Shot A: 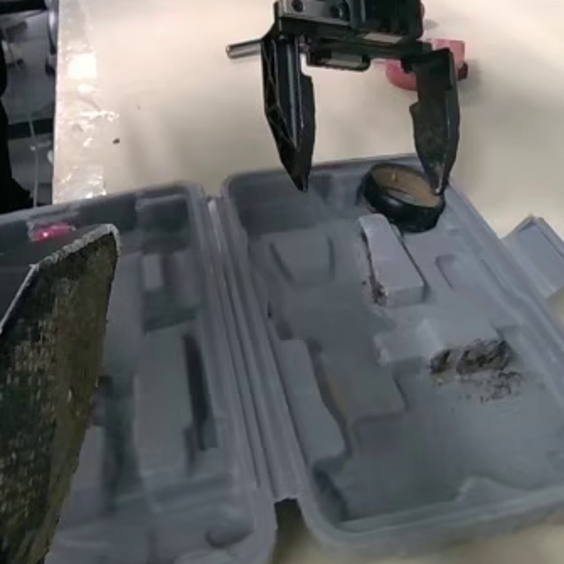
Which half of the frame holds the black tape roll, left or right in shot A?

Right

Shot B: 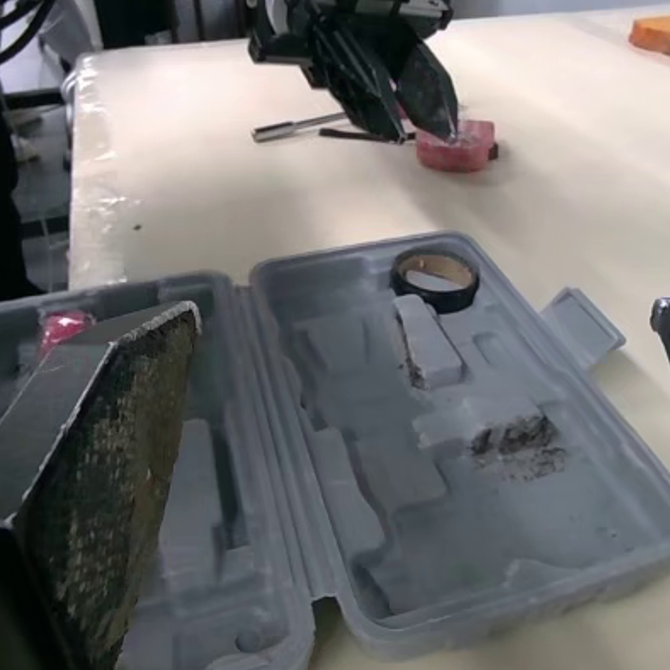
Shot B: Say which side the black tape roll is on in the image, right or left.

Right

